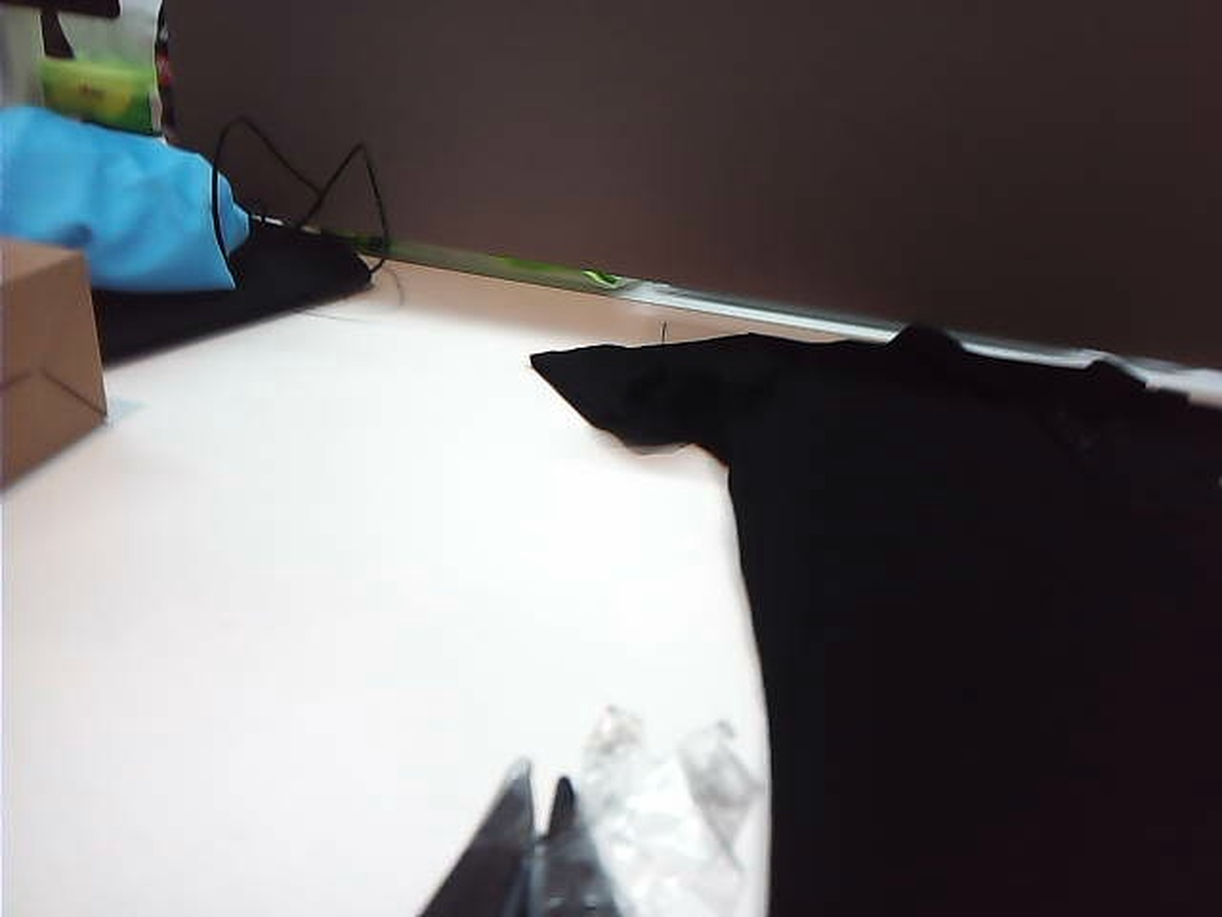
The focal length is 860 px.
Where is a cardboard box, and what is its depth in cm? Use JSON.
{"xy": [44, 352], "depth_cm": 40.3}
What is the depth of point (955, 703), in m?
0.34
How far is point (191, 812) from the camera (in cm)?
26.4
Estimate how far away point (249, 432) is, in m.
0.47
